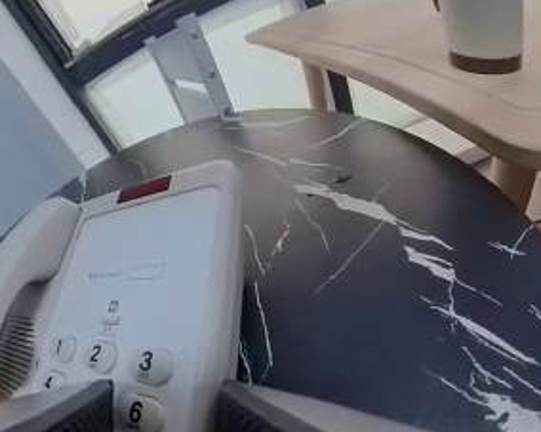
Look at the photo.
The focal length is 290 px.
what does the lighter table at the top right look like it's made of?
It looks like pale wood or a wood-look laminate.

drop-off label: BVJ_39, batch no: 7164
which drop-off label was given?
BVJ_39

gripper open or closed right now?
Open, jaws apart

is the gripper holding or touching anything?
It doesn't seem to be holding anything, though the left jaw overlaps the phone's keypad in view and may or may not be touching it.

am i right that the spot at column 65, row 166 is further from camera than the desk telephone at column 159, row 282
yes

